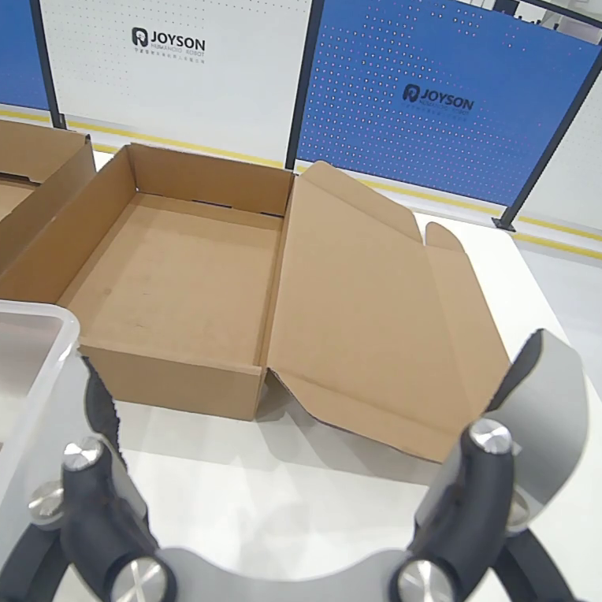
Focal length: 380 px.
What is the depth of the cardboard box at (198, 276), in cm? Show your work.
Real span ≈ 48.2 cm
Edge pixels: (28, 243), (497, 334)
Apparent span = √((497 − 28)² + (334 − 243)²) = 478 px
Distance from the camera = focal length × real span ÷ apparent span = 380 × 48.2 ÷ 478 = 38.3 cm
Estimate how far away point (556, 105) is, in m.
1.934
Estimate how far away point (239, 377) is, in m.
0.264
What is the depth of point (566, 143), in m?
2.059
